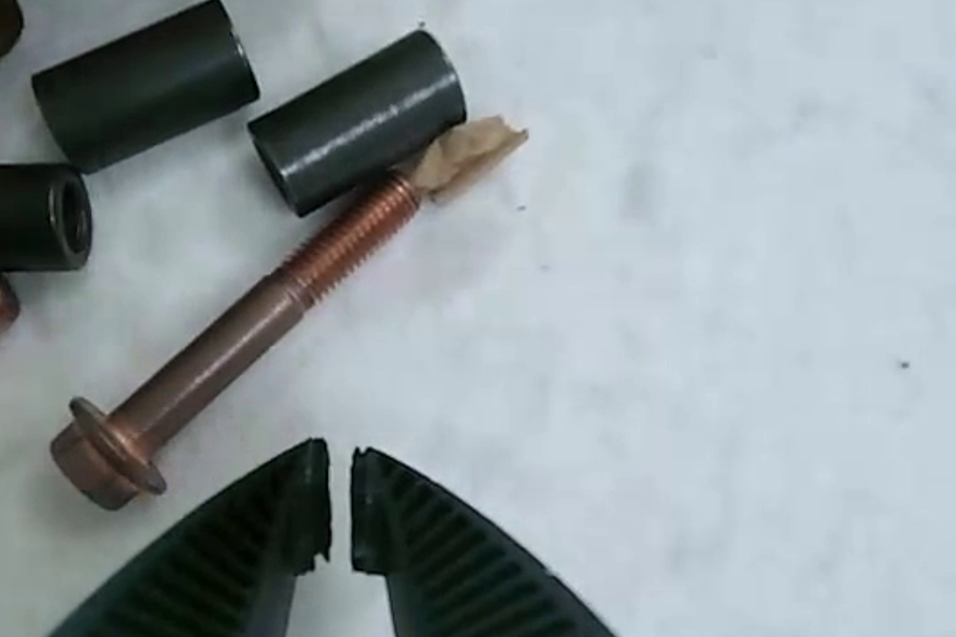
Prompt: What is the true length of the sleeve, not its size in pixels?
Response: 36 millimetres.

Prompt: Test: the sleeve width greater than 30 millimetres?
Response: No.

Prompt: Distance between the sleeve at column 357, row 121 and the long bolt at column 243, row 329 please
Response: 40 millimetres.

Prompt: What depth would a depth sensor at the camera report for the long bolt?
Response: 137 millimetres.

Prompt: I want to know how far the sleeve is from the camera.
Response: 136 millimetres.

